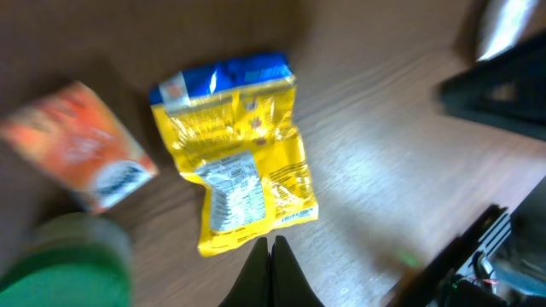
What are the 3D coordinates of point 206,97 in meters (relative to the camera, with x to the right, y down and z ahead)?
(-0.052, -0.044, 0.217)

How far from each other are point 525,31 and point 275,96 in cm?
50.2

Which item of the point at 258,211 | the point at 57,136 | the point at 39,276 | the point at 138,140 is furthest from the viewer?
the point at 258,211

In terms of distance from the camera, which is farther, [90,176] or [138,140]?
[138,140]

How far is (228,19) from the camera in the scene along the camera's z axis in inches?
9.16

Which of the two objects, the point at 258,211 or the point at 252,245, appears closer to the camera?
the point at 258,211

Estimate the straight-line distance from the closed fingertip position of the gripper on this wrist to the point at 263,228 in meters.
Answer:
0.17

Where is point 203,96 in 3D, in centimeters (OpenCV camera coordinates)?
(-5.5, -4.5, 21.6)

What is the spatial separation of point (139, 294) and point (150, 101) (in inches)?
6.36

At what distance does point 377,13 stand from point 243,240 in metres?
0.28

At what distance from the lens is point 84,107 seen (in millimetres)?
172

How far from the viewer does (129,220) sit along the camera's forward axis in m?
0.22

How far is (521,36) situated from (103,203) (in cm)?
64.1

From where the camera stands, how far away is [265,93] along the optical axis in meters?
0.24

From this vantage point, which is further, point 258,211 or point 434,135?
point 434,135

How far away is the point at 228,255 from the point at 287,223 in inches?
2.57

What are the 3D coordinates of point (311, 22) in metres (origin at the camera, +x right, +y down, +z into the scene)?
(0.037, -0.129, 0.270)

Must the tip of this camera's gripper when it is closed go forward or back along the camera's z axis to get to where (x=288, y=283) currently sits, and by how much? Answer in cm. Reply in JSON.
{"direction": "back", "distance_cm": 3.0}

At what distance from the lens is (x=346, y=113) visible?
30.8 cm

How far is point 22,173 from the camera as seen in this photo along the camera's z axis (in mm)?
185

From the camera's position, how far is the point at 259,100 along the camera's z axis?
0.779ft

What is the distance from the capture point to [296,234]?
302mm

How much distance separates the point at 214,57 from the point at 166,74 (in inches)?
1.65

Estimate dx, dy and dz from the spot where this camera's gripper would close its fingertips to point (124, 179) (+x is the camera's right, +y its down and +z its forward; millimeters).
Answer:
(-100, -17, 91)

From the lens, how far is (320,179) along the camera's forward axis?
1.000 feet

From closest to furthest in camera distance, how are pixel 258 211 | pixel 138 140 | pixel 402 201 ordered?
pixel 138 140 → pixel 258 211 → pixel 402 201

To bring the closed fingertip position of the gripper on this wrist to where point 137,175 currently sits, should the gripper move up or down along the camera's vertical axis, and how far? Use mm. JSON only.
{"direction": "up", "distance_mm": 19}
